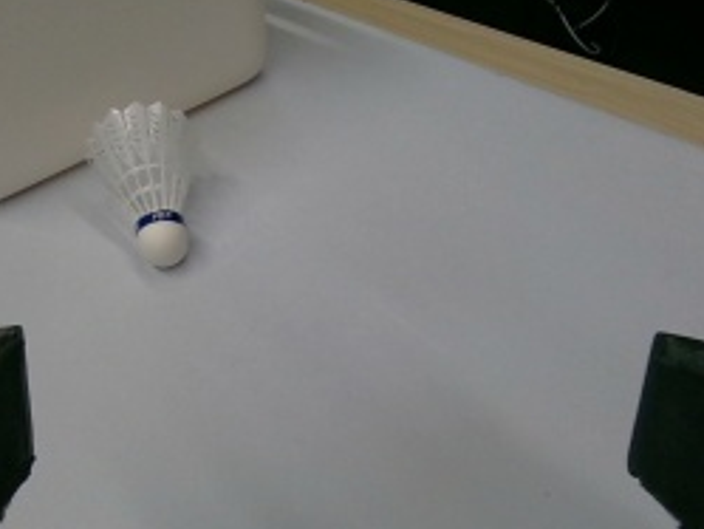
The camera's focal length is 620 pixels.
Measure the width of the white plastic shuttlecock from the image. Use cm. A rough figure will do. I'd put it at 4 cm.
How long is the white plastic shuttlecock from one end to the other? Use cm. A rough figure will do. Best guess, 8 cm.
